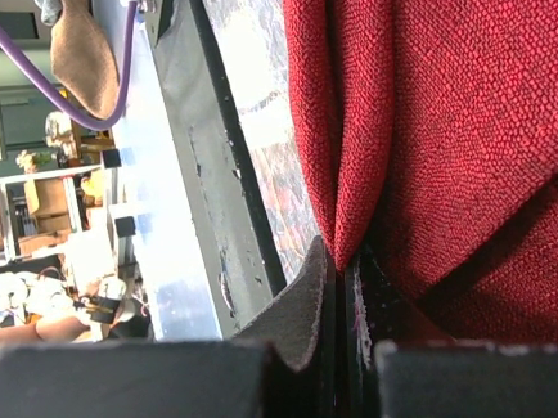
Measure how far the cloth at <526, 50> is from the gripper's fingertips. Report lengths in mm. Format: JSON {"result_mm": 82}
